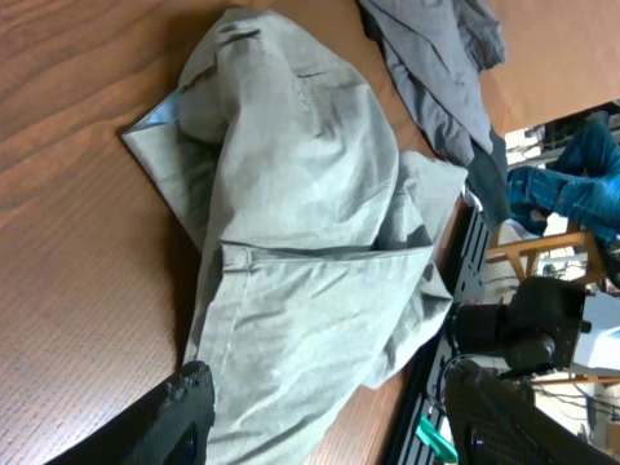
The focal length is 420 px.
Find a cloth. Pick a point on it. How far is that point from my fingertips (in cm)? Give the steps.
Where the fingertips would meet: pixel (328, 381), depth: about 9.5 cm
Cloth: pixel (313, 211), depth: about 30.5 cm
Ahead = object depth - fingertip depth = 30.5 - 9.5 = 21.0 cm
Right of the fingertips: about -1.3 cm
Down from the fingertips: about -5.0 cm
Distance = sqrt(ahead^2 + right^2 + down^2) = sqrt(21.0^2 + (-1.3)^2 + (-5.0)^2) = 21.6 cm
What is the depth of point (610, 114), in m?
2.08
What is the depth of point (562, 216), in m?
1.76
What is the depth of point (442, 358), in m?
0.49
